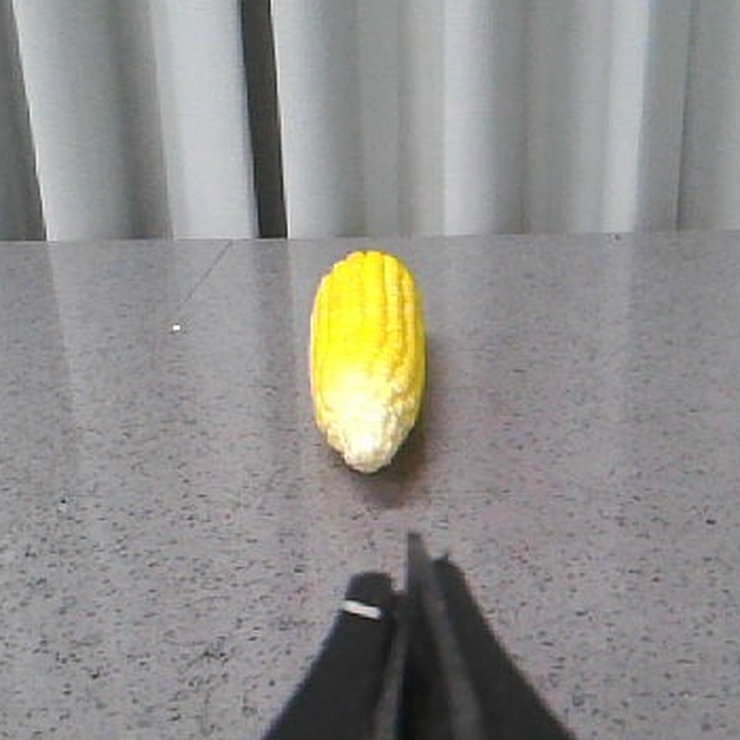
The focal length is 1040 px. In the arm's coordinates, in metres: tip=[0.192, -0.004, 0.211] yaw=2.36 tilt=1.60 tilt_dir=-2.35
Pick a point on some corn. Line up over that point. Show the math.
Corn: pixel (371, 358)
Going straight down, the gripper lands: below the picture
Gap right in the picture ≈ -0.017 m
Gap up in the picture ≈ 0.268 m
Picture right, in the arm's axes = (cos(yaw), sin(yaw)) = (cos(2.36), sin(2.36)) = (-0.710, 0.704)
Picture up, in the arm's axes = (-sin(yaw), cos(yaw)) = (-0.704, -0.710)
Move = gap right × picture right + gap up × picture up = -0.017 × (-0.710, 0.704) + 0.268 × (-0.704, -0.710) = (-0.177, -0.202) m
New position = tip + move = (0.192, -0.004) + (-0.177, -0.202) = (0.015, -0.206) m
Distance to move = √((-0.177)² + (-0.202)²) = 0.269 m
Already lined up (within 0.02 m)? 0.269 ≥ 0.02, so no
